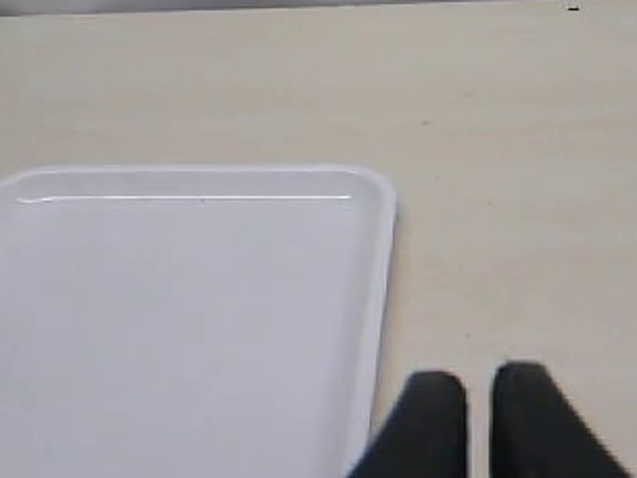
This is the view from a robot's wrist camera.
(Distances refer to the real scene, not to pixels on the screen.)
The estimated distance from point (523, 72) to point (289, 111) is 140 millimetres.
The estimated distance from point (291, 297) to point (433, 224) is 80 millimetres.
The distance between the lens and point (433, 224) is 478 millimetres.
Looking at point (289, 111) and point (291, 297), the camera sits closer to point (291, 297).
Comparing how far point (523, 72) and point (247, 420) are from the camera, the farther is point (523, 72).
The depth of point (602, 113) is 545 millimetres.
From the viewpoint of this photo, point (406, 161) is 525 millimetres away.
